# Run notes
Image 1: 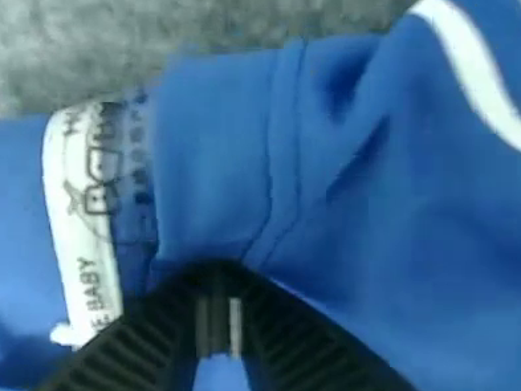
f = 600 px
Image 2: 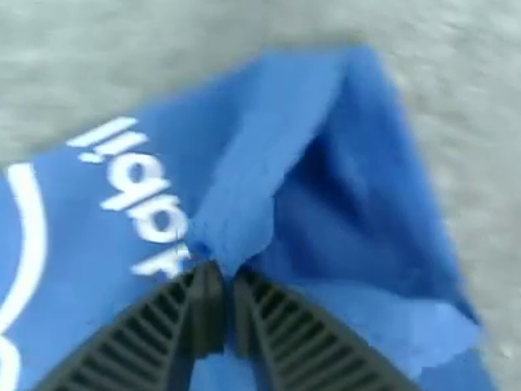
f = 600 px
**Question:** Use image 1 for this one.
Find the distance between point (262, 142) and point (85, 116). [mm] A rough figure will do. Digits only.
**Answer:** 31

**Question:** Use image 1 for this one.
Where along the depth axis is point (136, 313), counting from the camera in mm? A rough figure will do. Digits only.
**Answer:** 107

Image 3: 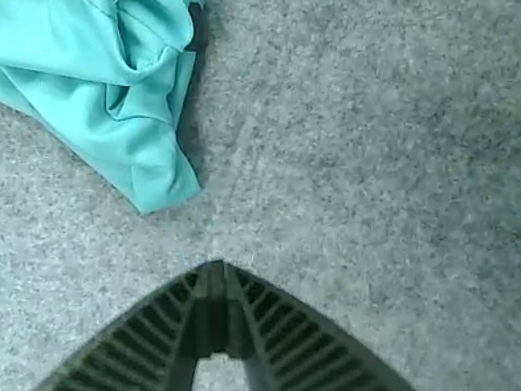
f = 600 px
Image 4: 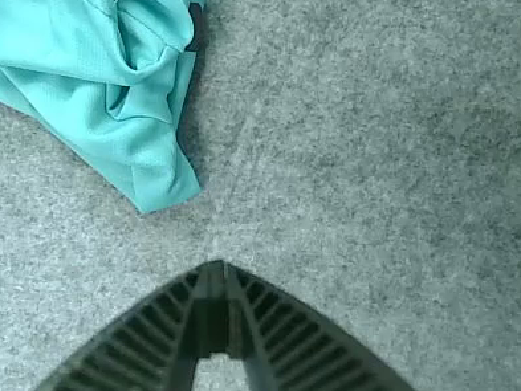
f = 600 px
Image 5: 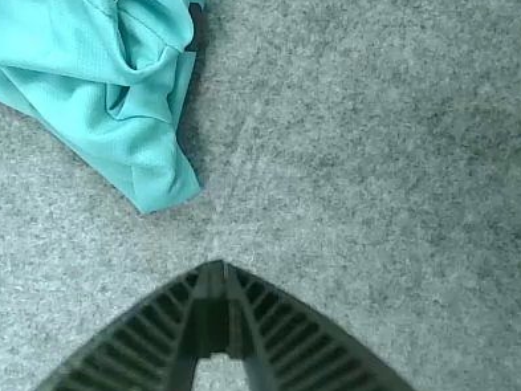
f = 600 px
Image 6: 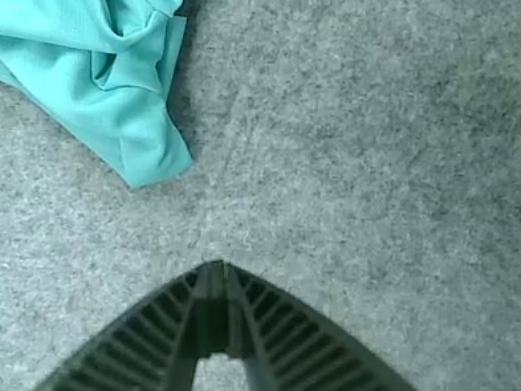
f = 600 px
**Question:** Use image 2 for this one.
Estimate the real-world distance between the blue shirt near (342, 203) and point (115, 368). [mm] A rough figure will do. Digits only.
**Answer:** 103

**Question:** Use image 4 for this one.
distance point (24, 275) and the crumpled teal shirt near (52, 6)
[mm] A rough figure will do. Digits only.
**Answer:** 122

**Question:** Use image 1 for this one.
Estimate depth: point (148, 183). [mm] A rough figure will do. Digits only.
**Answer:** 102

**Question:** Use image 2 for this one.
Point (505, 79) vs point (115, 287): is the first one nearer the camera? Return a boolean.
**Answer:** False

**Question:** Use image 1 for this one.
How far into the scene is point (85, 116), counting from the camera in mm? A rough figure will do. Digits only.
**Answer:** 102

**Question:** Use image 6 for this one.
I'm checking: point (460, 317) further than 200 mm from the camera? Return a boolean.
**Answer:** True

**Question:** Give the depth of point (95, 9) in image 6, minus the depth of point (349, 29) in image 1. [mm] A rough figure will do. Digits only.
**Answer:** 96

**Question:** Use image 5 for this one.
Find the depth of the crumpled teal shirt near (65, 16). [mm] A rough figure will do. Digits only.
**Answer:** 231

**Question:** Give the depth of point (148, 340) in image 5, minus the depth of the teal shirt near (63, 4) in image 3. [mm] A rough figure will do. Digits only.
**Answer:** -122

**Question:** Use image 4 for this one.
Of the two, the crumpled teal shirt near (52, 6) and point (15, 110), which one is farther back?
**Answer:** point (15, 110)

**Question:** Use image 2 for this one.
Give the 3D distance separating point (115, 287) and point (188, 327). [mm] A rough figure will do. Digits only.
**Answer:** 75

